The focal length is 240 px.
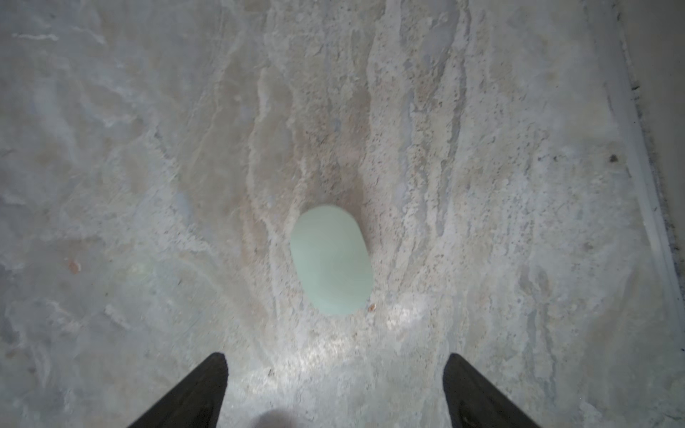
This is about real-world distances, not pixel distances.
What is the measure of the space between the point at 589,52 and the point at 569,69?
0.040 feet

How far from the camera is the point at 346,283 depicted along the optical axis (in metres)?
0.14

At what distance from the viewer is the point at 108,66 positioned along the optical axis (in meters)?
0.14

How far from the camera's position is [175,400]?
0.228 feet

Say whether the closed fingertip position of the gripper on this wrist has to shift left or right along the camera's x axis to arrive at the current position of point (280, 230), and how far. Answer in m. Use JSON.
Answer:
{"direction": "left", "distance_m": 0.031}

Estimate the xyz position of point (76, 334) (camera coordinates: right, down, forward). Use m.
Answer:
(-0.180, 0.068, 0.169)

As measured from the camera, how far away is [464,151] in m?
0.14

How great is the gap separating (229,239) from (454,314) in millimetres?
157

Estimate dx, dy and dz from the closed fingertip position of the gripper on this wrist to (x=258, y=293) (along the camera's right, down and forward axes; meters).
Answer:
(-0.047, -0.012, 0.067)

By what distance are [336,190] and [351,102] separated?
0.159 feet

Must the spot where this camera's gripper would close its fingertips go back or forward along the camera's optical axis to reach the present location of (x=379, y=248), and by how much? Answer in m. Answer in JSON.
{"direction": "forward", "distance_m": 0.060}

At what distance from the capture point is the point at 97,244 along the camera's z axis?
0.517 feet

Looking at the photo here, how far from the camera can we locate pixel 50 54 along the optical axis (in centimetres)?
13.8

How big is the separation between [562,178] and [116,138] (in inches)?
10.71

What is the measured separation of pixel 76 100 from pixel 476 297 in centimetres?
27.3

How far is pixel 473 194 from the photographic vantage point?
0.485 feet

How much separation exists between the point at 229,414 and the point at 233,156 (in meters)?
0.17

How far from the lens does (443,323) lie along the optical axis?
16.3 cm

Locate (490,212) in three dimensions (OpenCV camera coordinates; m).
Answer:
(0.101, -0.011, 0.150)

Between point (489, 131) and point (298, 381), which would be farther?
point (298, 381)

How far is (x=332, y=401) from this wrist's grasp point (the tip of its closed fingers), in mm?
105

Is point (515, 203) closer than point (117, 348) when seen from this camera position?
Yes

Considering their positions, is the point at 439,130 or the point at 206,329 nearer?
the point at 439,130

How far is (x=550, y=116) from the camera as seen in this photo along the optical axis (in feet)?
0.46

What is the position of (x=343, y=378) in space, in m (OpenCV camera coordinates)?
(0.010, 0.099, 0.172)
